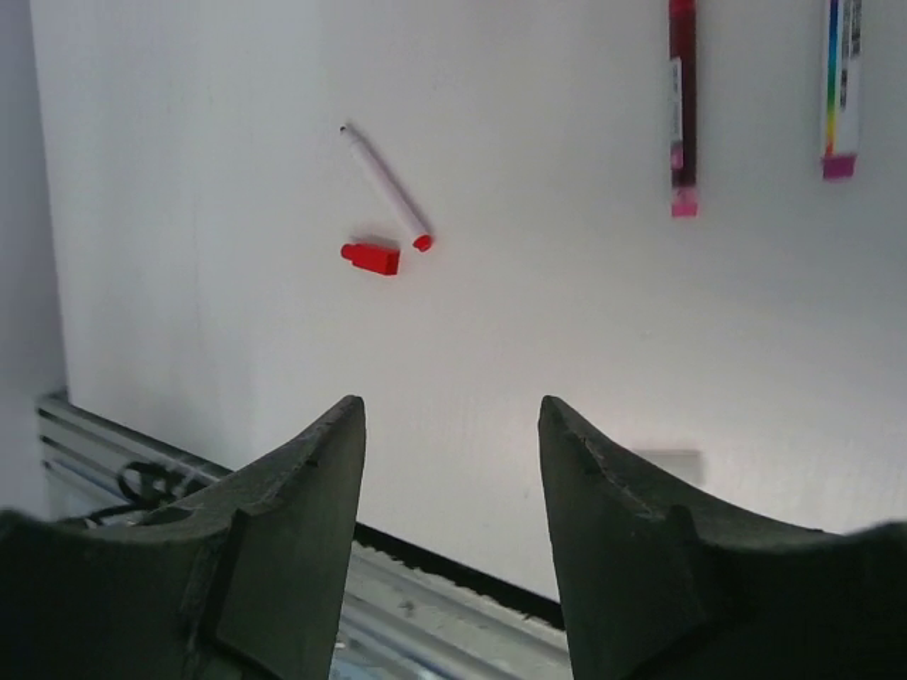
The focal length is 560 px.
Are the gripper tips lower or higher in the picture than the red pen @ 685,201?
lower

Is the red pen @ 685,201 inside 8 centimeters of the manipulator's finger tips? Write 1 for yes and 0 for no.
0

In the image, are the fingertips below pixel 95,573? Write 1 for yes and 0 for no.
0

